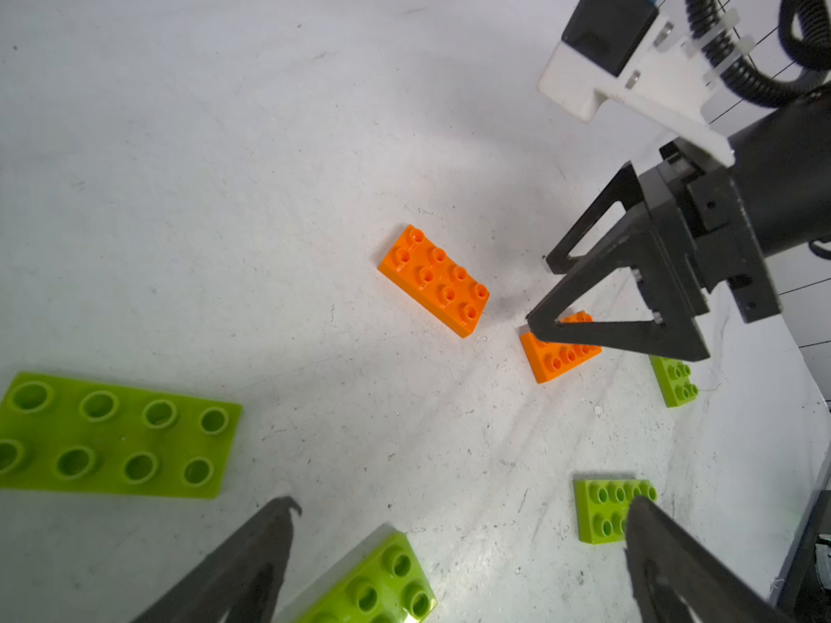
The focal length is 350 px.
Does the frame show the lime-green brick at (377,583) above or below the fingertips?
below
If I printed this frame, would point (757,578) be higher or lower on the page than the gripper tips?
lower
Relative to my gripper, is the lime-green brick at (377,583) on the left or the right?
left
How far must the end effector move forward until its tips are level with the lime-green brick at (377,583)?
~1.5 centimetres
